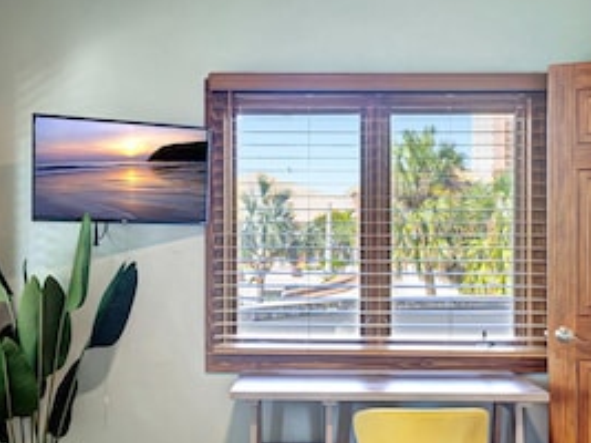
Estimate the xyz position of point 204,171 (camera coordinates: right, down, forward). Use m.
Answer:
(-0.41, -0.22, 2.93)

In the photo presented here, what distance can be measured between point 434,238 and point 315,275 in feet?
1.95

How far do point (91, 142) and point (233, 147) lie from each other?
0.66m

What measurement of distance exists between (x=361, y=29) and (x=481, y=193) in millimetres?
960

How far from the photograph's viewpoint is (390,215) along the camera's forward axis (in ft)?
10.2

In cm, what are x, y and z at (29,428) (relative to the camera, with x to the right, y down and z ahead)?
(-123, 97, 298)

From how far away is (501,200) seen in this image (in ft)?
10.2

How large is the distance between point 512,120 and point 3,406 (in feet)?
8.39

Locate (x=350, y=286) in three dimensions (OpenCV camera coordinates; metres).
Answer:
(0.26, 0.32, 3.10)

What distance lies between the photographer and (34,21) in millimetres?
3169

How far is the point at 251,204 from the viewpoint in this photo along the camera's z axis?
3.12 m

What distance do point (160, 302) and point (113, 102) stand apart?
38.2 inches

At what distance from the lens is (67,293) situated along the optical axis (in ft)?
9.05

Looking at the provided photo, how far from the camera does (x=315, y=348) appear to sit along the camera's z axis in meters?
3.05

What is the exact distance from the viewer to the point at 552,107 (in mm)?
2894

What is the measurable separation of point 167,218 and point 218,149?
0.44 metres

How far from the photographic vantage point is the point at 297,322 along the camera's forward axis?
3090 millimetres

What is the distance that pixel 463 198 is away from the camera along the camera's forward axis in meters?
3.11
